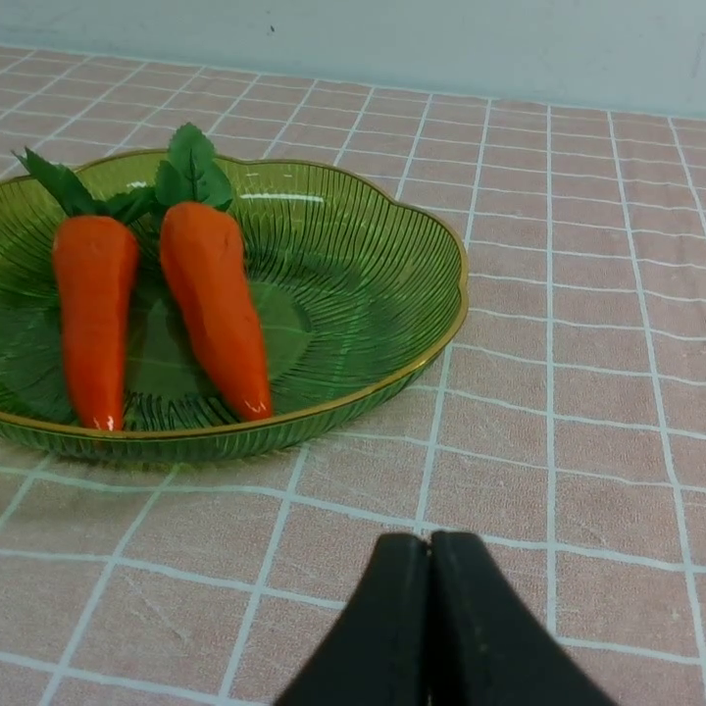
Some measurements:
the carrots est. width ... 3.6 cm
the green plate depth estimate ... 46.0 cm
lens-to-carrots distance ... 38.9 cm
